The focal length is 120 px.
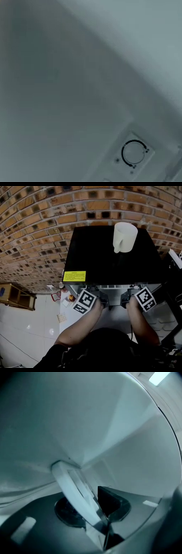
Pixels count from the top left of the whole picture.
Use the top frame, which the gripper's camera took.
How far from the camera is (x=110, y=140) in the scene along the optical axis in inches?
7.94

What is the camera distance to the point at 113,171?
0.596 feet

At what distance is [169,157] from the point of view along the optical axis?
0.142 metres

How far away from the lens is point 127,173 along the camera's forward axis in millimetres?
167

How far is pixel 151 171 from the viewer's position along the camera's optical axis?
14.8 centimetres

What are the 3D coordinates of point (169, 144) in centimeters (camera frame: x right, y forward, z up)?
(11.3, 14.7, -7.8)

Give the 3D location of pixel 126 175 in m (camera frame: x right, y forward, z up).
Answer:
(0.047, 0.168, -0.136)

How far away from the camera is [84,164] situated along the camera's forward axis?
20.7 cm

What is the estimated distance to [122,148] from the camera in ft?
0.617

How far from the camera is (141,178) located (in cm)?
15.2

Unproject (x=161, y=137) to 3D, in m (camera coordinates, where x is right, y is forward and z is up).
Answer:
(0.102, 0.156, -0.068)

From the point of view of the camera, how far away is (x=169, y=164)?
13.7 centimetres
